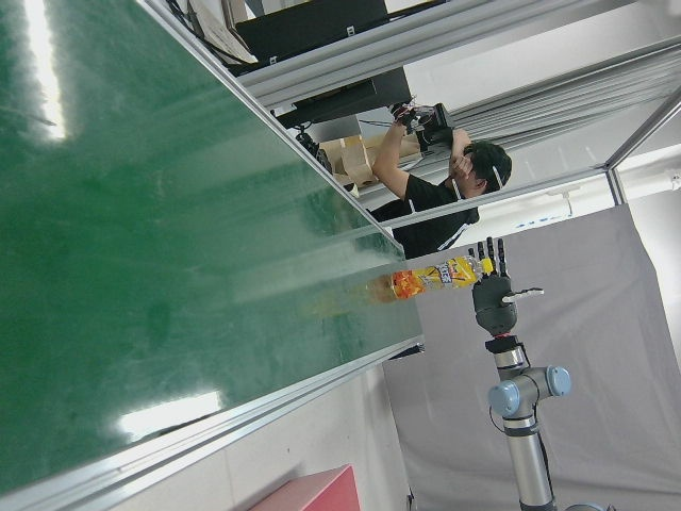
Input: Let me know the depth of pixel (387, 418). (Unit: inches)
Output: 63.9 in
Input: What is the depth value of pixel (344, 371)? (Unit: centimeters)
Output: 54.1 cm
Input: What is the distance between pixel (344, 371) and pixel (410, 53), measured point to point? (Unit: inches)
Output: 15.7 in
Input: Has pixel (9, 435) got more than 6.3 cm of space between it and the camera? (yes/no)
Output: Yes
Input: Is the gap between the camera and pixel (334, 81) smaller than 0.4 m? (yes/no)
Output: No
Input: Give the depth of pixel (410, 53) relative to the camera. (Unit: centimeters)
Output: 62.2 cm
